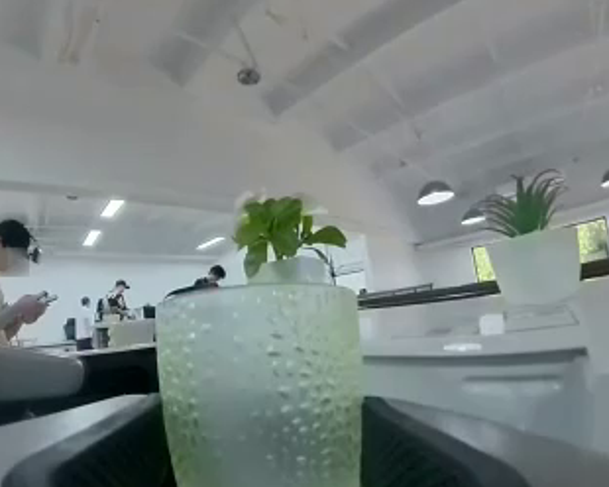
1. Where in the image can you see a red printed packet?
not found
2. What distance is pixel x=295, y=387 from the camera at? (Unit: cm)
7 centimetres
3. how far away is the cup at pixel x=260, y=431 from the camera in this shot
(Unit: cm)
7 centimetres
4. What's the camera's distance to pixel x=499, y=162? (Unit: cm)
464 centimetres
